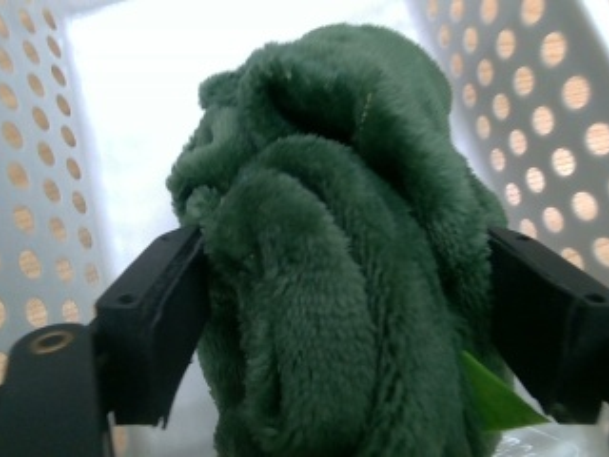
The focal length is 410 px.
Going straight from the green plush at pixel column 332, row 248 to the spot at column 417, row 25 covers 0.153 m.
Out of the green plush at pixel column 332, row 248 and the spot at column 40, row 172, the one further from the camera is the spot at column 40, row 172.
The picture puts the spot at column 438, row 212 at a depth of 0.083 m.
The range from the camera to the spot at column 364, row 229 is 0.072 m.
